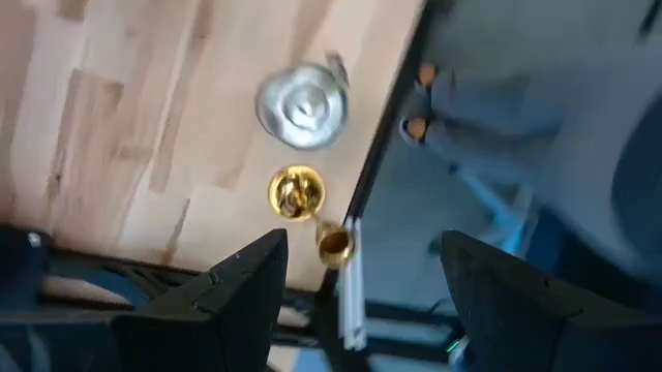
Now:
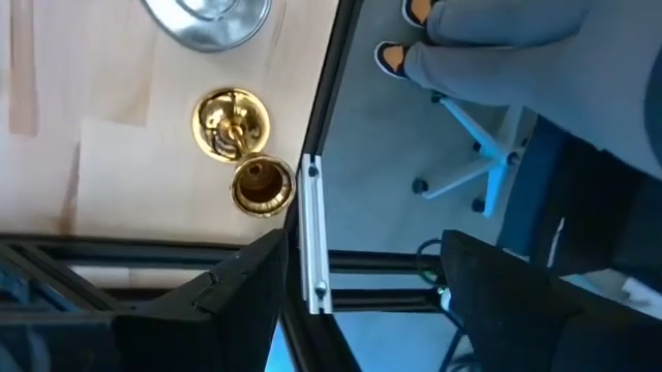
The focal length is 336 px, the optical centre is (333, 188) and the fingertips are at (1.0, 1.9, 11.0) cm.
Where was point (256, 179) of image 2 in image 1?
[330, 240]
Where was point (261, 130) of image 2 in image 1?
[318, 197]
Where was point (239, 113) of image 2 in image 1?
[303, 184]
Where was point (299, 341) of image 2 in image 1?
[338, 369]
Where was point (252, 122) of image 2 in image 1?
[313, 191]
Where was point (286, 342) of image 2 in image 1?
[326, 369]
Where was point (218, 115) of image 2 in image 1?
[290, 186]
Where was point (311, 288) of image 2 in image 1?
[348, 329]
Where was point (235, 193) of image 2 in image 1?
[320, 252]
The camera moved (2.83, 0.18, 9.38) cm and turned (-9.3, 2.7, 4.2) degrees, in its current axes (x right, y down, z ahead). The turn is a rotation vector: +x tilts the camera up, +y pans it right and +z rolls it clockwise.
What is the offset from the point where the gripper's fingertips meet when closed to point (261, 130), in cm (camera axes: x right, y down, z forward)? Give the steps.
Match in image 1: (318, 197)
Lens distortion: small
With the camera's turn undone = (318, 197) rotated by (9.3, -2.7, -4.2) degrees = (301, 144)
Parallax in x = 301 − 261 = 40 px
Pixels from centre = 301 − 333 = -32 px
Depth = (focal length × move right − pixels from centre × move ahead) ÷ parallax = (336 × 2.83 − (-32) × 9.38) ÷ 40 = (950.88 − (-300.16)) ÷ 40 = 1251.04 ÷ 40 = 31.3 cm
Right of the camera = (x − centre x) × depth ÷ focal length = (261 − 333) × 31.3 ÷ 336 = -6.7 cm
Down from the camera = (y − centre y) × depth ÷ focal length = (130 − 188) × 31.3 ÷ 336 = -5.4 cm
Offset = (right, down, depth) − fingertips = (-6.7, -5.4, 31.3) − (1.0, 1.9, 11.0) = (-7.7, -7.3, 20.3) cm
Between the fingers? no
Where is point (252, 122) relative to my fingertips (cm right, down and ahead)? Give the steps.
Match in image 1: (313, 191)
Lens distortion: small
With the camera's turn undone = (313, 191) rotated by (9.3, -2.7, -4.2) degrees = (295, 138)
Parallax in x = 295 − 252 = 43 px
Pixels from centre = 295 − 333 = -38 px
Depth = (focal length × move right − pixels from centre × move ahead) ÷ parallax = (336 × 2.83 − (-38) × 9.38) ÷ 43 = (950.88 − (-356.44)) ÷ 43 = 1307.32 ÷ 43 = 30.4 cm
Right of the camera = (x − centre x) × depth ÷ focal length = (252 − 333) × 30.4 ÷ 336 = -7.3 cm
Down from the camera = (y − centre y) × depth ÷ focal length = (122 − 188) × 30.4 ÷ 336 = -6.0 cm
Offset = (right, down, depth) − fingertips = (-7.3, -6.0, 30.4) − (1.0, 1.9, 11.0) = (-8.3, -7.9, 19.4) cm
Between the fingers? no
